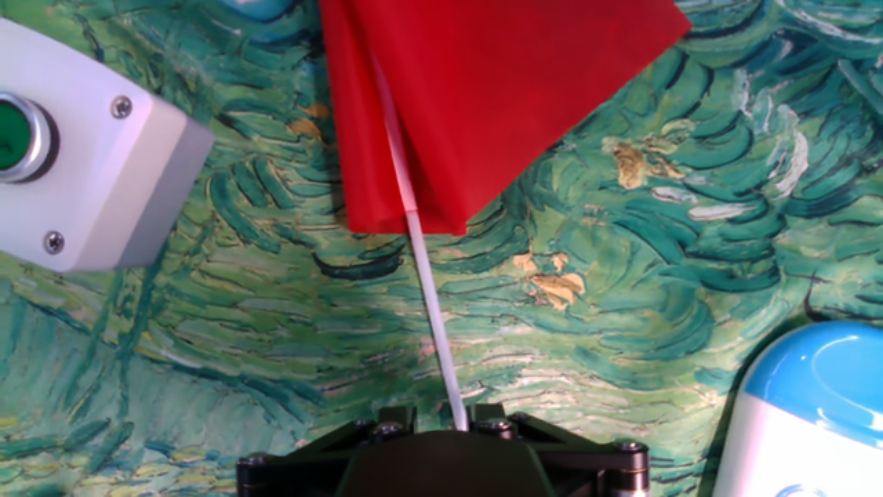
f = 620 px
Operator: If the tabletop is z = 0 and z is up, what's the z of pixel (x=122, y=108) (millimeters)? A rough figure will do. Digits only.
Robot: 71
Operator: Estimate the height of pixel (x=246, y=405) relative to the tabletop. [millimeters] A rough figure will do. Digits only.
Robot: 0
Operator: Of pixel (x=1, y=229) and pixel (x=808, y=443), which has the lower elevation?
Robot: pixel (x=808, y=443)
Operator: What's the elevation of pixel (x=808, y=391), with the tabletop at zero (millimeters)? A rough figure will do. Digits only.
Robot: 19
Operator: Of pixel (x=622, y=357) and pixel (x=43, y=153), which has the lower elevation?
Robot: pixel (x=622, y=357)
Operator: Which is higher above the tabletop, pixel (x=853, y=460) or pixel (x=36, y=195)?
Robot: pixel (x=36, y=195)
